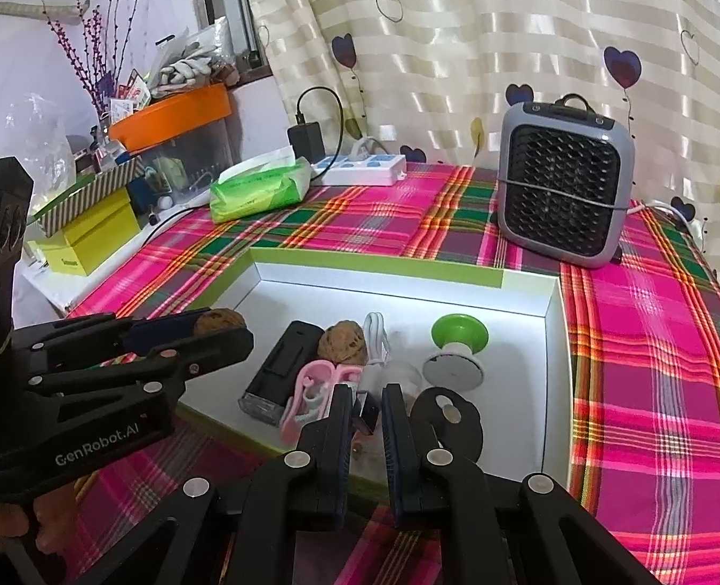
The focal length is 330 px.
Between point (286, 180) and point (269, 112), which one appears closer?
point (286, 180)

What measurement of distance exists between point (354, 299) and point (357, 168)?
0.872 feet

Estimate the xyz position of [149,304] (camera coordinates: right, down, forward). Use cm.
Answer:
(-22.2, 0.9, 29.5)

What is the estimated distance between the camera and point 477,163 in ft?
1.535

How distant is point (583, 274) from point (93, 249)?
66.3 cm

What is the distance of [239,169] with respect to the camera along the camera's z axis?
406 mm

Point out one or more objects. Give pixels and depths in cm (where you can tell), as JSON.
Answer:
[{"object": "white USB cable", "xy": [374, 338]}, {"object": "black gadget", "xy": [280, 376], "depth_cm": 17.3}]

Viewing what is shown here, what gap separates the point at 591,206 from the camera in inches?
8.01

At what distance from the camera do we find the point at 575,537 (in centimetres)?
4.4

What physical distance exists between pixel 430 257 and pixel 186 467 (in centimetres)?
24.6

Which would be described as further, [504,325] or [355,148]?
[355,148]

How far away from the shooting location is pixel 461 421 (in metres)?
0.133

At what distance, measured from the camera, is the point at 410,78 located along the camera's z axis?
0.414 metres

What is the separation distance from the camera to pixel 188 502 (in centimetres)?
5.6

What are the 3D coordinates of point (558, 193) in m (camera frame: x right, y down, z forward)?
(0.158, -0.081, 0.219)

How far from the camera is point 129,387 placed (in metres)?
0.088

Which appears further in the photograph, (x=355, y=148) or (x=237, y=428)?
(x=355, y=148)

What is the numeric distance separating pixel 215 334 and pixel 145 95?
58.2 cm
